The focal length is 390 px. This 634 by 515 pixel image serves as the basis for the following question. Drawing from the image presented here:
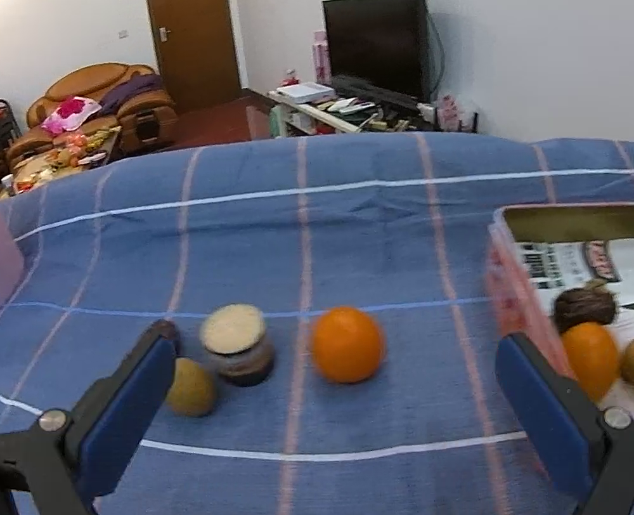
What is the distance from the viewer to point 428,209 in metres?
0.254

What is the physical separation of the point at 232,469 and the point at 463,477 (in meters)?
0.100

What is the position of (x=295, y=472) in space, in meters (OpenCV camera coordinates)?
(-0.010, 0.094, 0.151)

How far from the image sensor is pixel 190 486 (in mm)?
147

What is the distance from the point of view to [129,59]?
10.847 ft

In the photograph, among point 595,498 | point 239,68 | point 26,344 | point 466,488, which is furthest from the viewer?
point 239,68

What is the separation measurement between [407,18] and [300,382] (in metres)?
1.484

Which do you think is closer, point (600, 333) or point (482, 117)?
point (600, 333)

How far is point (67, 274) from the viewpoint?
28.3 cm

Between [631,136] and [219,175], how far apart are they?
1.129 meters

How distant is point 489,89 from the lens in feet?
4.038

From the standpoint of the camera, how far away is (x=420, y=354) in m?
0.195

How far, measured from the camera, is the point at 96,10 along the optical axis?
2869 millimetres

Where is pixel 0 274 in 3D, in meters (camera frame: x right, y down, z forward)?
(-0.289, 0.023, 0.268)

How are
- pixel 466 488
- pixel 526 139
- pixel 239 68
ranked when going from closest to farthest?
pixel 466 488, pixel 526 139, pixel 239 68

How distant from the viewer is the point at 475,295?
22.4cm

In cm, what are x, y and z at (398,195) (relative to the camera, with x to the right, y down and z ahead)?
(5.5, -4.2, 25.7)

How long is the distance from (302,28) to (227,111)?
156.3cm

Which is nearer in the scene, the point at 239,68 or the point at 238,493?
the point at 238,493

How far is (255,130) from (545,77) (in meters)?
2.503

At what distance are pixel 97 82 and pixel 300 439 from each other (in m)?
3.838

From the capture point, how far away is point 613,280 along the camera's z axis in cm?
20.5

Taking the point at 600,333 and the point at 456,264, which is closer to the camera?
the point at 600,333
